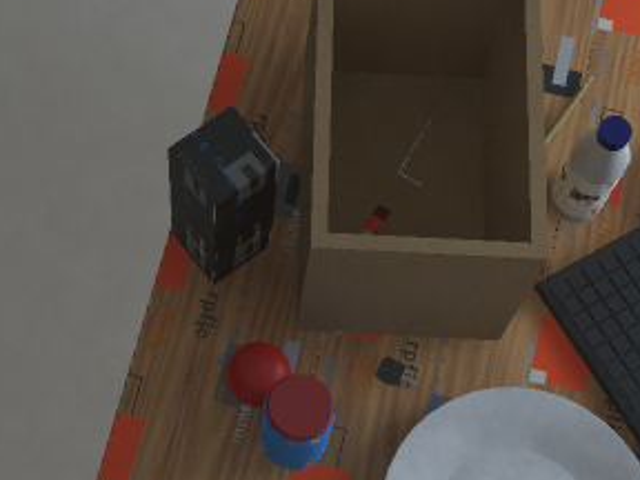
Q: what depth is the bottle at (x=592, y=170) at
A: 1.40 meters
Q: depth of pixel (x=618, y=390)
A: 1.43 meters
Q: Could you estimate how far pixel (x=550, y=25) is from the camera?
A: 1.59 meters
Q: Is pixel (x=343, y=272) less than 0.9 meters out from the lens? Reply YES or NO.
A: NO
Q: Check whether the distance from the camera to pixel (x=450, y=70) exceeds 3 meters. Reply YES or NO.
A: NO
